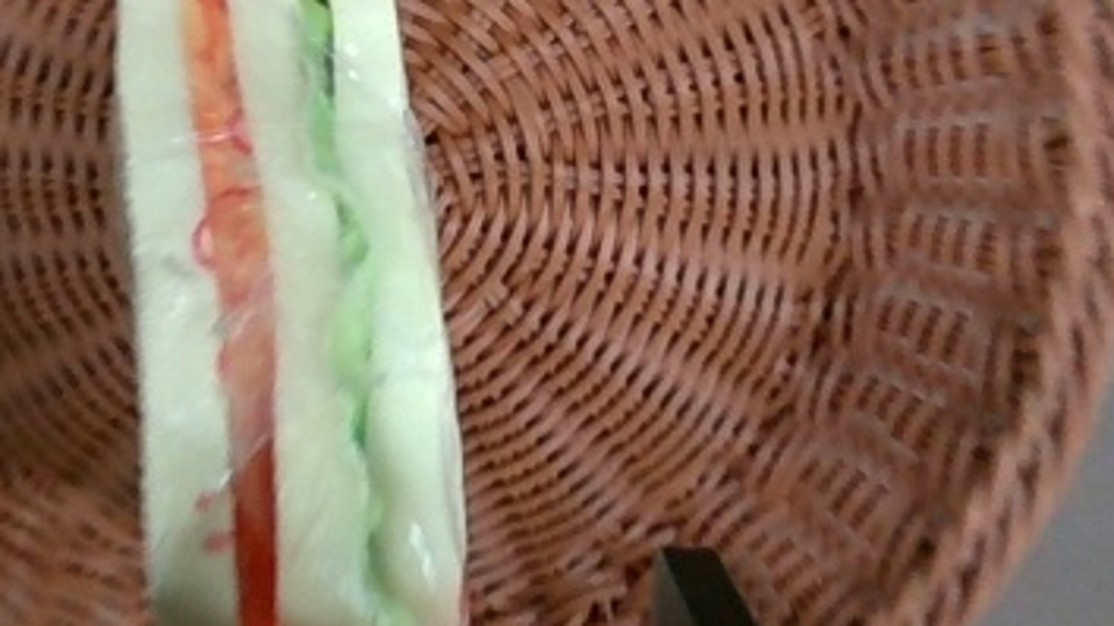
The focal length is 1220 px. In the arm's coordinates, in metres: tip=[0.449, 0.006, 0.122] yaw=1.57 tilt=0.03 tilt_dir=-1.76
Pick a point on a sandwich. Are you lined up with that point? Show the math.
Sandwich: pixel (287, 290)
Going straight down, the gripper lands at: (306, 558)
Offset right in the image ~ -0.003 m
Offset up in the image ~ 0.034 m
Image right, in the arm's axes = (cos(yaw), sin(yaw)) = (cos(1.57), sin(1.57)) = (0.001, 1.000)
Image up, in the arm's axes = (-sin(yaw), cos(yaw)) = (-1.000, 0.001)
Move = offset right * image right + offset up * image up = -0.003 * (0.001, 1.000) + 0.034 * (-1.000, 0.001) = (-0.034, -0.003) m
New position = tip + move = (0.449, 0.006) + (-0.034, -0.003) = (0.415, 0.003) m
Length of the move = sqrt((-0.034)**2 + (-0.003)**2) = 0.034 m
Lined up (within 0.02 m)? 0.034 >= 0.02, so no
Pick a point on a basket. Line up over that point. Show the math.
Basket: pixel (797, 36)
Going straight down, the gripper lands at: (306, 558)
Offset right in the image ~ 0.094 m
Offset up in the image ~ 0.065 m
Image right, in the arm's axes = (cos(yaw), sin(yaw)) = (cos(1.57), sin(1.57)) = (0.001, 1.000)
Image up, in the arm's axes = (-sin(yaw), cos(yaw)) = (-1.000, 0.001)
Move = offset right * image right + offset up * image up = 0.094 * (0.001, 1.000) + 0.065 * (-1.000, 0.001) = (-0.065, 0.094) m
New position = tip + move = (0.449, 0.006) + (-0.065, 0.094) = (0.384, 0.100) m
Length of the move = sqrt((-0.065)**2 + 0.094**2) = 0.114 m
Lined up to begin with (within 0.02 m)? 0.114 >= 0.02, so no
